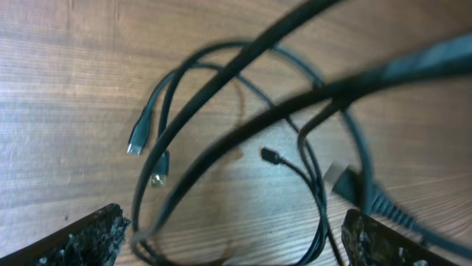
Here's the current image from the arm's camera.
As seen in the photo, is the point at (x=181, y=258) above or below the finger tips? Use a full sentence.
The point at (x=181, y=258) appears below the finger tips in the photo.
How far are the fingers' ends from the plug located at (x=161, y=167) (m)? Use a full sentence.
The distance from the fingertips to the plug located at (x=161, y=167) is 0.161 metres.
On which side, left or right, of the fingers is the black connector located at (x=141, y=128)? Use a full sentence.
To bring the tool in line with the black connector located at (x=141, y=128), nudge it left.
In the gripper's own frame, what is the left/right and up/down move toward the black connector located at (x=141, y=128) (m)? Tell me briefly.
Move 0.090 metres left and 0.025 metres down.
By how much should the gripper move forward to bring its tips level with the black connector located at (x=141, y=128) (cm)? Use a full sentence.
Moving straight along its axis, the tool tip reaches the level of the black connector located at (x=141, y=128) after 13.7 centimetres.
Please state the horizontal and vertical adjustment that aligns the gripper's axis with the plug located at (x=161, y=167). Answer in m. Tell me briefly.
Shift 0.074 metres left and 0.063 metres down.
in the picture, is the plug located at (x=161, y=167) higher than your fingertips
Yes.
